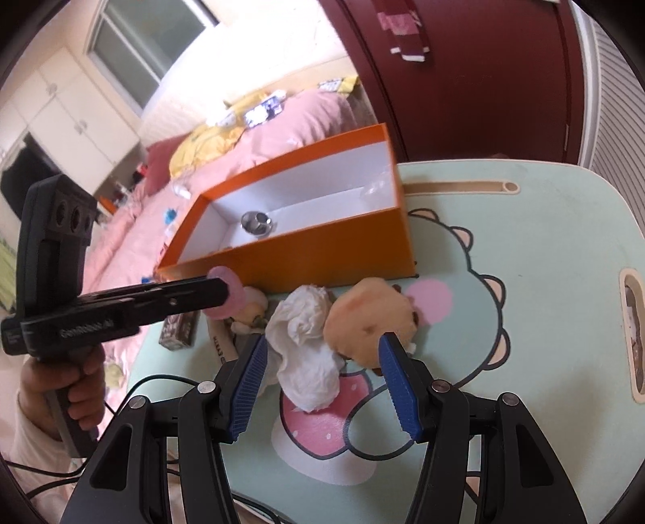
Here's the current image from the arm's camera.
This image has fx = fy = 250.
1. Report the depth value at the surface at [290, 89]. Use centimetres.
79.4 cm
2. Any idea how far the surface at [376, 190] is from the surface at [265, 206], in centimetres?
15.4 cm
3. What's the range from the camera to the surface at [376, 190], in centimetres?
19.9 cm
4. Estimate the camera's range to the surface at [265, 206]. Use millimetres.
298 mm
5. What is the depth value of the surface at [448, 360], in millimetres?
132 mm
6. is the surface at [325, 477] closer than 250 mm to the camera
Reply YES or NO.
YES
